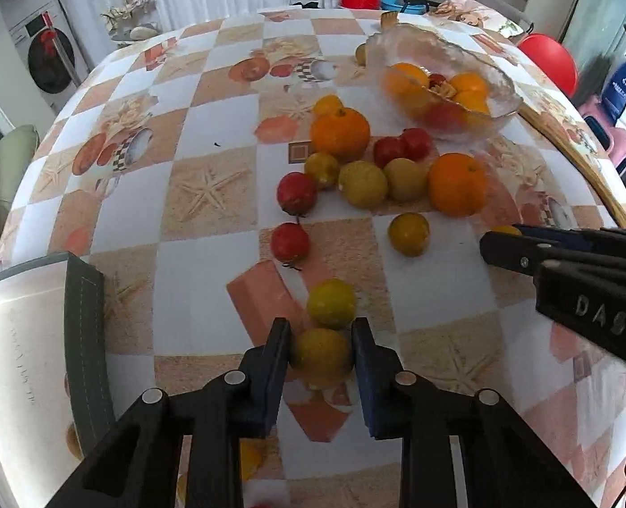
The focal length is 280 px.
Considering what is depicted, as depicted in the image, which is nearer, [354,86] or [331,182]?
[331,182]

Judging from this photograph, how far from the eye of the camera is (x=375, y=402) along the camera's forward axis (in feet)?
0.232

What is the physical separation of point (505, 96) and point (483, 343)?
193mm

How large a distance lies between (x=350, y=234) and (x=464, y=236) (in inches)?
2.75

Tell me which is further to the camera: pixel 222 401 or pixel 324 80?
pixel 324 80

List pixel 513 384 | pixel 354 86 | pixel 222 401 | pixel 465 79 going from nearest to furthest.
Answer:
1. pixel 222 401
2. pixel 513 384
3. pixel 465 79
4. pixel 354 86

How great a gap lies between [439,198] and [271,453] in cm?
15.8

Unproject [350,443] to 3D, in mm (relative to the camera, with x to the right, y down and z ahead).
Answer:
(17, 88, 105)

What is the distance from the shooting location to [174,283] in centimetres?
13.7

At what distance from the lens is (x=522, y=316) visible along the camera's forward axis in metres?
0.126

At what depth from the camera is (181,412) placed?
6.5 centimetres

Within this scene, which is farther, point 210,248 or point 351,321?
point 210,248

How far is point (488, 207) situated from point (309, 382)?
0.153 m

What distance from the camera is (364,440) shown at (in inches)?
4.16

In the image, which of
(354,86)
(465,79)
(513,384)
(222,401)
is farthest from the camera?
(354,86)

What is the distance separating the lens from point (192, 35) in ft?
0.886

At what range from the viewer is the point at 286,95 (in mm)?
198

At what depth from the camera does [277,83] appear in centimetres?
20.6

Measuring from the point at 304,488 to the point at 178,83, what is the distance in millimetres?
335

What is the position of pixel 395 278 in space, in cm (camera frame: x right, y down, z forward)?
(4.2, 1.3, 13.8)

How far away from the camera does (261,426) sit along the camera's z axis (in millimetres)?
65

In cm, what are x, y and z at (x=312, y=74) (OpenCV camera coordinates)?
(-0.2, -16.2, 21.2)

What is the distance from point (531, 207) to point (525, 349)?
10.6 cm
